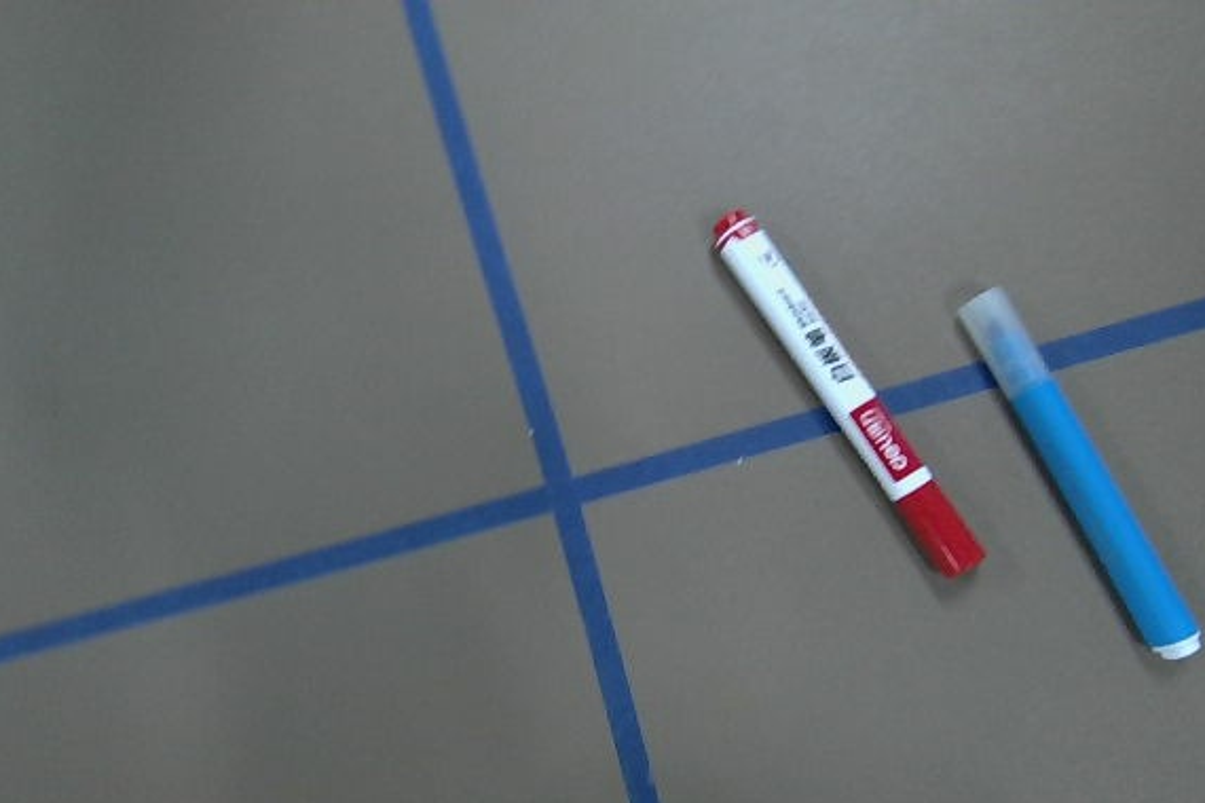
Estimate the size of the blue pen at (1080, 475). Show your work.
True size ≈ 13.2 cm
Edge pixels: (977, 296), (1184, 655)
Apparent size = √((1184 - 977)² + (655 - 296)²) = 414 px
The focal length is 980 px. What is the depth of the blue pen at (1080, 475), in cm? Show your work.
Depth = focal length · true size / apparent size = 980 · 13.2 / 414 = 31.2 cm
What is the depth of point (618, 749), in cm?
33.6
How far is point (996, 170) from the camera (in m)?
0.337
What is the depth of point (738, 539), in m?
0.337
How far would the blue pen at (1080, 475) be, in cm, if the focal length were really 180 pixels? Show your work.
Depth = focal length · true size / apparent size = 180 · 13.2 / 414 = 5.7 cm
